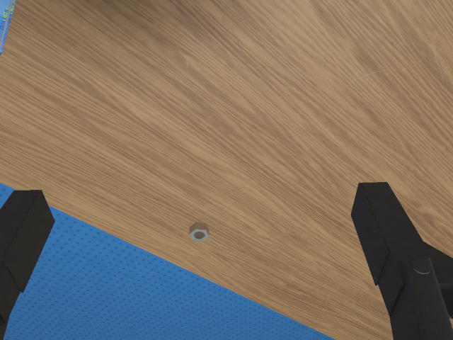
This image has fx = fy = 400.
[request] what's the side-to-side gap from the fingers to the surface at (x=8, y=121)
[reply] left: 23.7 centimeters
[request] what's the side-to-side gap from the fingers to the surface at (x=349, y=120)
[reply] right: 16.0 centimeters
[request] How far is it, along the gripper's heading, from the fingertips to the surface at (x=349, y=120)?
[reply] ~31.0 centimeters
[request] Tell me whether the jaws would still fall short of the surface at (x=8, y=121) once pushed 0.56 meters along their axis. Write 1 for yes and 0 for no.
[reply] 0
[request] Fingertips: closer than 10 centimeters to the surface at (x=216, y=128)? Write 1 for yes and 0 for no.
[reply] 0
